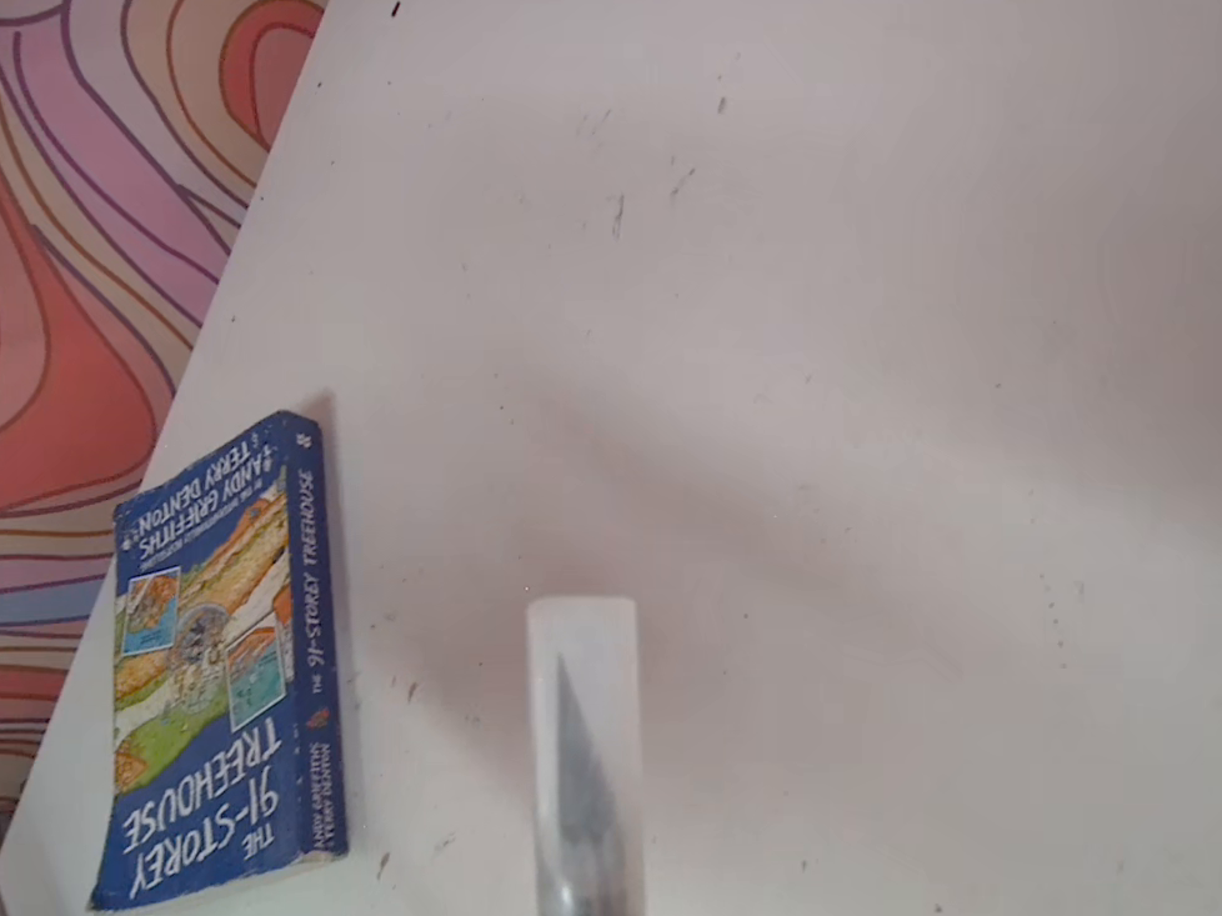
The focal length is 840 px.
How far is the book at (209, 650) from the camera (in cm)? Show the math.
Real span ≈ 19.4 cm
Edge pixels: (202, 459), (219, 884)
Span in the image = √((219 − 202)² + (884 − 459)²) = 425 px
Distance from the camera = focal length × real span ÷ span in the image = 840 × 19.4 ÷ 425 = 38.3 cm
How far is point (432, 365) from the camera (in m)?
0.387
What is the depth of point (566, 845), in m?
0.100
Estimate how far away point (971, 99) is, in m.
0.256
